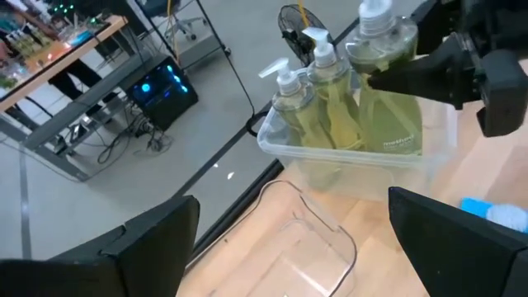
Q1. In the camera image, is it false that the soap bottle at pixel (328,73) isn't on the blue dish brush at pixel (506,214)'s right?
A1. No.

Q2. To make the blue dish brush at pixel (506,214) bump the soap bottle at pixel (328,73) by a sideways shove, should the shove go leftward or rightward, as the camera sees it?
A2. Leftward.

